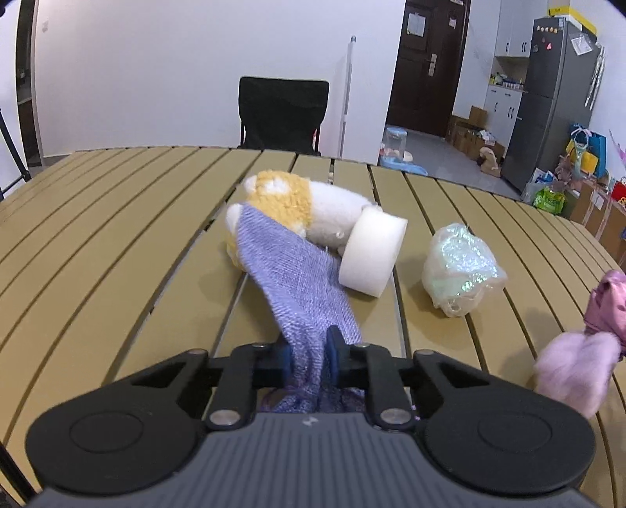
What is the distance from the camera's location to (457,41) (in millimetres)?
2651

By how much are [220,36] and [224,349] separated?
172.6 cm

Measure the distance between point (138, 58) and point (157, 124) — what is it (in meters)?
0.494

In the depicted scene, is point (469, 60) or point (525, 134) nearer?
point (525, 134)

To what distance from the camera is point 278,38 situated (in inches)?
48.00

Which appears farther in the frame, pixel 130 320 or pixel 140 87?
pixel 140 87

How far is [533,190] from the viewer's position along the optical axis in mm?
1803

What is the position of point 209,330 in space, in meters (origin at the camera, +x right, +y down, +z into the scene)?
(-0.066, 0.044, 0.176)

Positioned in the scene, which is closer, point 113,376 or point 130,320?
point 113,376

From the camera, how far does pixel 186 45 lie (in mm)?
1225

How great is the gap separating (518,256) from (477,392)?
1.053 feet

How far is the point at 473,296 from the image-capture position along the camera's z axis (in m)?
0.179

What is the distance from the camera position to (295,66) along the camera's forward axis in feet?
4.317

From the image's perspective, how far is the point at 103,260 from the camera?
0.700 ft

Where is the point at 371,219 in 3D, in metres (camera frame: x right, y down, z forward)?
(0.039, -0.028, 0.188)

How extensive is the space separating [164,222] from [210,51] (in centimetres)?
156.9

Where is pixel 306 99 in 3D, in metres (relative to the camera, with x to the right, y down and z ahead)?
(-0.024, -0.638, 1.022)

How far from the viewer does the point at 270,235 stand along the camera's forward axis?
0.157m

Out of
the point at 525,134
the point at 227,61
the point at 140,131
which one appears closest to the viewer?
the point at 227,61

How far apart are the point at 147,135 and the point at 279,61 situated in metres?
0.977

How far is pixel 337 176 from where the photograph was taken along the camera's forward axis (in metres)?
0.405

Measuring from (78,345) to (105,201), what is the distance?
9.06 inches

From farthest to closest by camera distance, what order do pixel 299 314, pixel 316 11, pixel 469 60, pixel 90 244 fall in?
pixel 469 60 → pixel 316 11 → pixel 90 244 → pixel 299 314
